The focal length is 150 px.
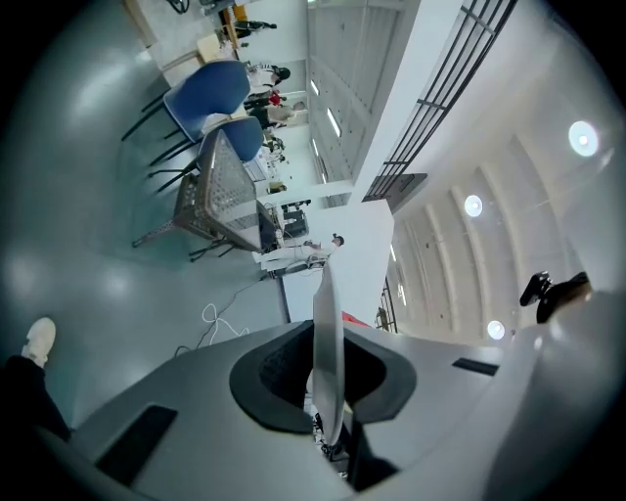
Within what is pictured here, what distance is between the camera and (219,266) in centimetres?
146.1

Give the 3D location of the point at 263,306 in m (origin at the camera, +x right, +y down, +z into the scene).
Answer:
(-0.858, 0.978, 2.298)

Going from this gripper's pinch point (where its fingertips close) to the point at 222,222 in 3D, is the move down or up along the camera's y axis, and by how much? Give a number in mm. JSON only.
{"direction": "up", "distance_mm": 171}

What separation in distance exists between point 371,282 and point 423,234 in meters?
3.942

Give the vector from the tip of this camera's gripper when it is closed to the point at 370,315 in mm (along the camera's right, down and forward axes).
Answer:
(1498, 1783, 3572)

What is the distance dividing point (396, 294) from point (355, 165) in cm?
734.7

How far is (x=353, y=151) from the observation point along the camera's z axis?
322.9 cm

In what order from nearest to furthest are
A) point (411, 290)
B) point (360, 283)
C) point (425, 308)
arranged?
1. point (360, 283)
2. point (425, 308)
3. point (411, 290)

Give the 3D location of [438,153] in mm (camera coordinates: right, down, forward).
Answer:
(3013, -2325, 2581)

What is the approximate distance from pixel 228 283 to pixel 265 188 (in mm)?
4992

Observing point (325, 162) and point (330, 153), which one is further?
point (325, 162)

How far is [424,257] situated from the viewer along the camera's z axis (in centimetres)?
569.3

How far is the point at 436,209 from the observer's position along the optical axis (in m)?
4.701

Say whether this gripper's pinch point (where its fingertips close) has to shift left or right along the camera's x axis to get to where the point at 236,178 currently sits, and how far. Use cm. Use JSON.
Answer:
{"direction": "left", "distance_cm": 52.5}

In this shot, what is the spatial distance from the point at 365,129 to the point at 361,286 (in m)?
3.681

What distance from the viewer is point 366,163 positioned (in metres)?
2.510

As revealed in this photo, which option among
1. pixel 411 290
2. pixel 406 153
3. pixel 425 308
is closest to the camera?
pixel 406 153

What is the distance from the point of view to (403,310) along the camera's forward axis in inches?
285.89

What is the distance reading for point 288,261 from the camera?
8.666 ft

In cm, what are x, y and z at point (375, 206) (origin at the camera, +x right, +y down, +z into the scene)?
(179.3, -123.7, 413.5)

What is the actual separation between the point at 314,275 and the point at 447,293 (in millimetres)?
5487

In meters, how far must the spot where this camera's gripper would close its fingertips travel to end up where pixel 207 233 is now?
1.089

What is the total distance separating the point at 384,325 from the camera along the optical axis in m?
5.178

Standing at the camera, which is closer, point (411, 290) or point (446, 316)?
point (446, 316)

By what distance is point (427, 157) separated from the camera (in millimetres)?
2729

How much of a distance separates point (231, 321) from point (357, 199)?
3916 mm
